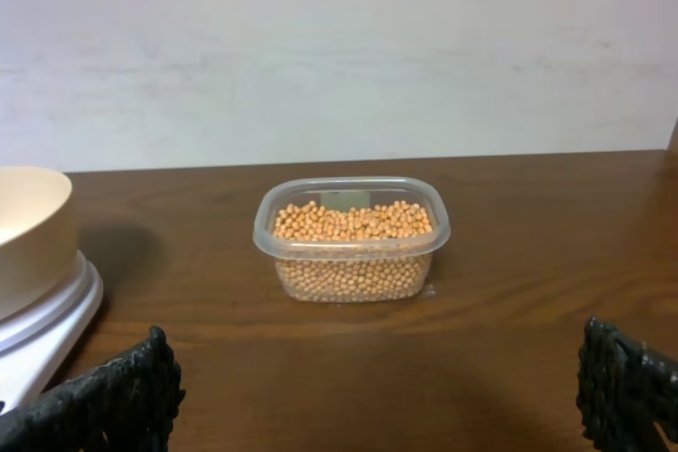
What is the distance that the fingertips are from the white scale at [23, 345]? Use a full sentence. The distance separating the white scale at [23, 345] from the fingertips is 308 mm.
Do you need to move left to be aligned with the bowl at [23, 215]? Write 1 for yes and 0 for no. 1
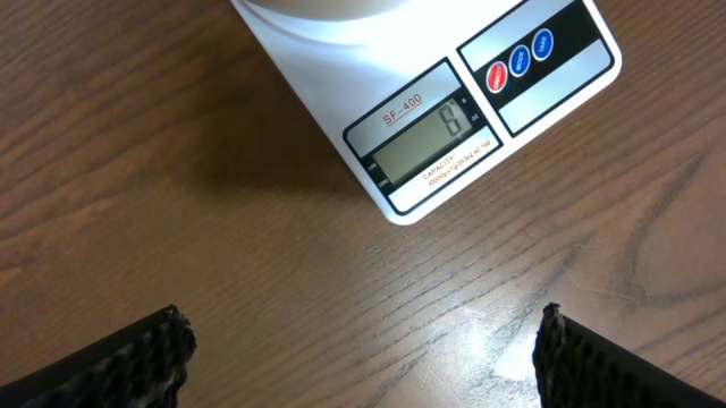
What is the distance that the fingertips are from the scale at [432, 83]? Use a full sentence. The distance separating the scale at [432, 83] from the fingertips is 140 mm.
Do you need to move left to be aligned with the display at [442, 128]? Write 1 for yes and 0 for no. 0
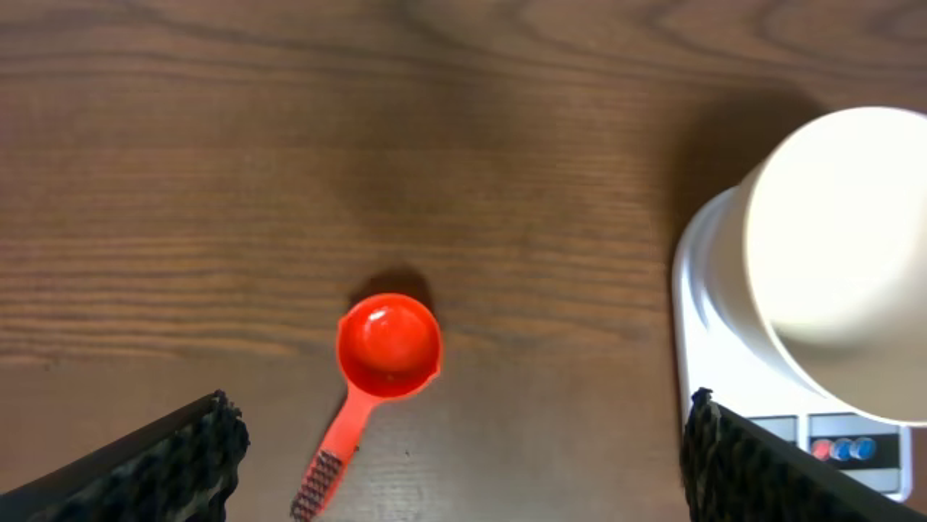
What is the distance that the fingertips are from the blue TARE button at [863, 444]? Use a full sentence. The distance separating the blue TARE button at [863, 444] from the fingertips is 356 mm.
